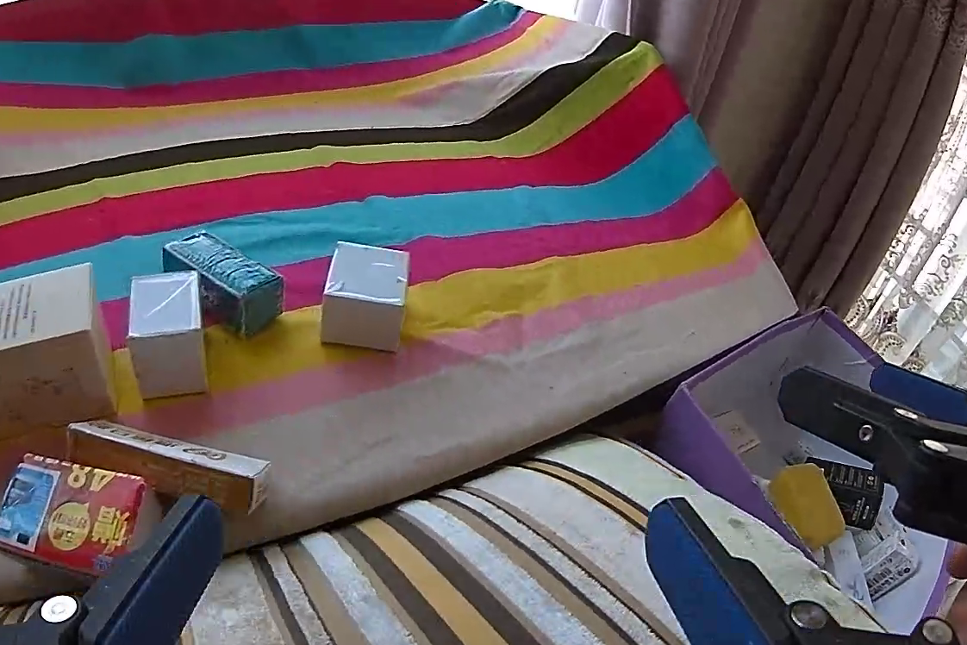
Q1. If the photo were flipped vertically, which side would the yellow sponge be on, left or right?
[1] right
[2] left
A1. 1

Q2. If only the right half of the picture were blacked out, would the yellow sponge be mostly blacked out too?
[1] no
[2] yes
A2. 2

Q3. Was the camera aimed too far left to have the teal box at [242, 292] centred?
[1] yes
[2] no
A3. 2

